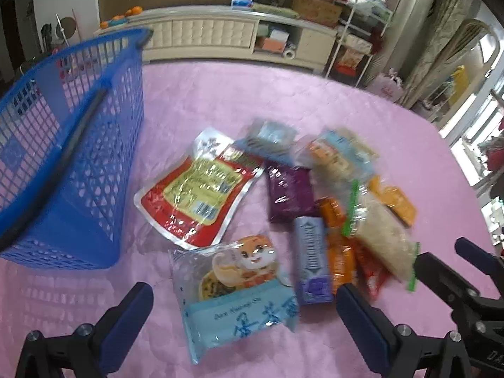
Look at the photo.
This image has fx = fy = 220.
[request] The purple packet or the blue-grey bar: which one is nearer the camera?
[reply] The blue-grey bar.
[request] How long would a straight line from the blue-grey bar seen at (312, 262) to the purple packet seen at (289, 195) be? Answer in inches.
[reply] Approximately 3.0in.
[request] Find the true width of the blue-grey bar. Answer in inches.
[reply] Approximately 1.4in.
